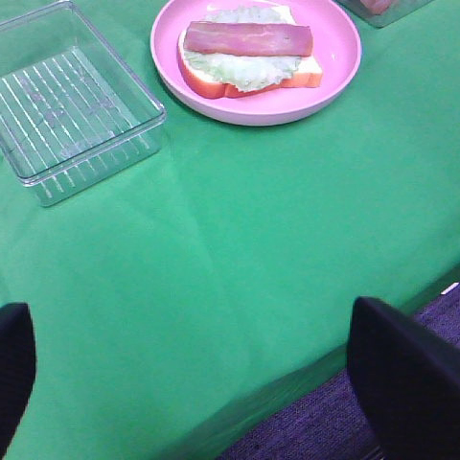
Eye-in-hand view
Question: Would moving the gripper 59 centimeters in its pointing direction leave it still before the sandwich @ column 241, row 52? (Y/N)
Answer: N

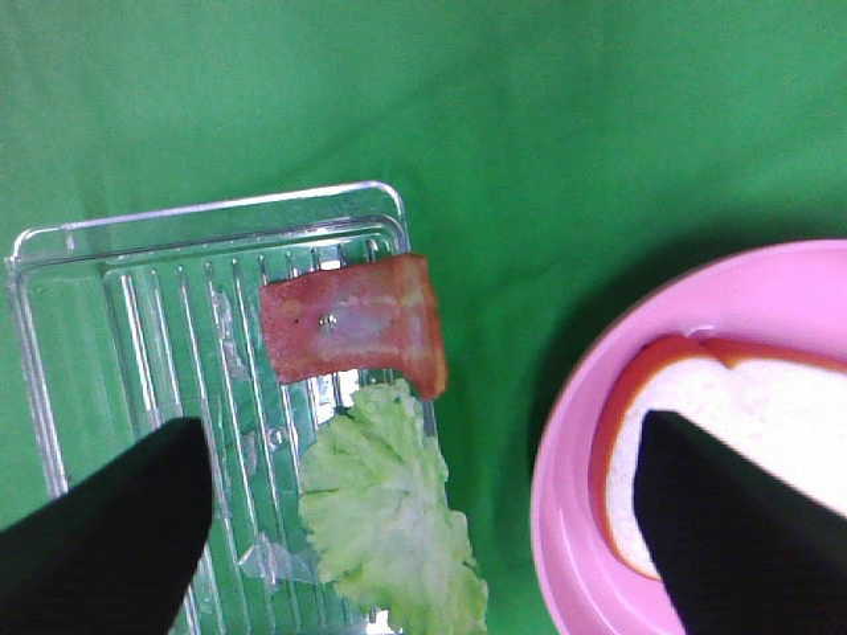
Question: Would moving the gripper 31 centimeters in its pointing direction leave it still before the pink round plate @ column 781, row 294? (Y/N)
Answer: N

